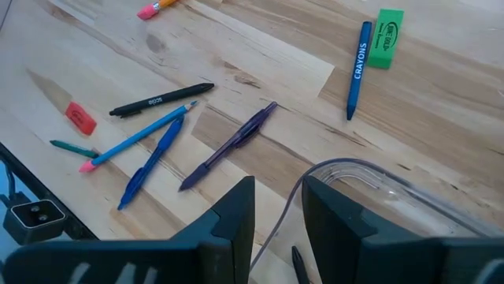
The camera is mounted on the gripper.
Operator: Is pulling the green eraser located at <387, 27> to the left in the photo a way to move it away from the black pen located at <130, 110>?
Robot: no
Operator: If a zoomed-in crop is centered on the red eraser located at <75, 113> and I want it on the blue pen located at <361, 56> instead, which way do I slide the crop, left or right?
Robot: right
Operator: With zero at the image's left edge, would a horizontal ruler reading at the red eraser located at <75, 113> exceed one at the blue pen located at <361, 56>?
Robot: no
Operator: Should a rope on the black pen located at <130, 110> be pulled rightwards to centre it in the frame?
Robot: yes
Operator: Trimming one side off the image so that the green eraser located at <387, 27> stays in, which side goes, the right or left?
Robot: left
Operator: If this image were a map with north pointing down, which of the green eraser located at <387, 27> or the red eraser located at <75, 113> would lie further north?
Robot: the red eraser
